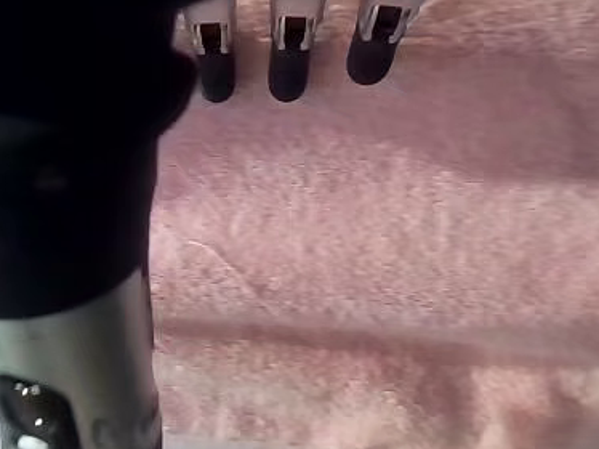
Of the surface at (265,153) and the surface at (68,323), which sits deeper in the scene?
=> surface at (265,153)
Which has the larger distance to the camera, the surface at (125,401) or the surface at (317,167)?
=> surface at (317,167)
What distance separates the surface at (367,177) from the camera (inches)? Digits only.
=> 7.6
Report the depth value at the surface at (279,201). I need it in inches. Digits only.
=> 7.7
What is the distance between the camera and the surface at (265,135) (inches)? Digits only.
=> 7.2
